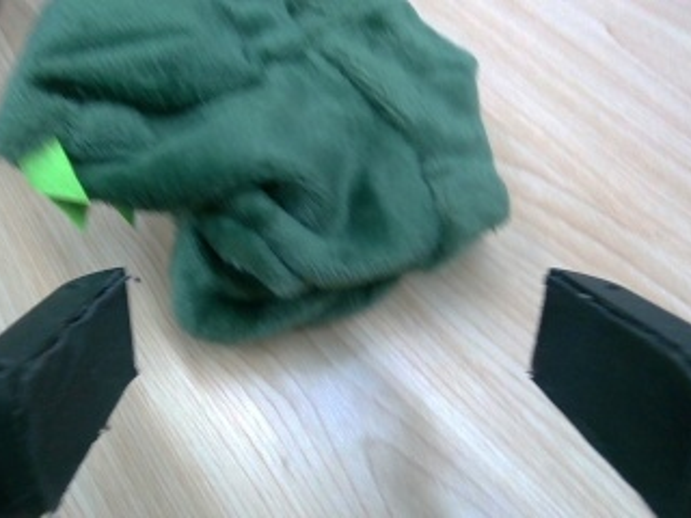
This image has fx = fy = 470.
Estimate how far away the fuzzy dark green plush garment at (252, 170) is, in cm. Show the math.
Physical size ≈ 12.2 cm
Edge pixels: (76, 170), (493, 170)
Size in the image = 493 - 76 = 417 px
Distance = focal length * physical size / size in the image = 470 * 12.2 / 417 = 13.8 cm
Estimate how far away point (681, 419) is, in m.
0.06
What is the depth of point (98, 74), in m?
0.12
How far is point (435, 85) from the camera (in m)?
0.15
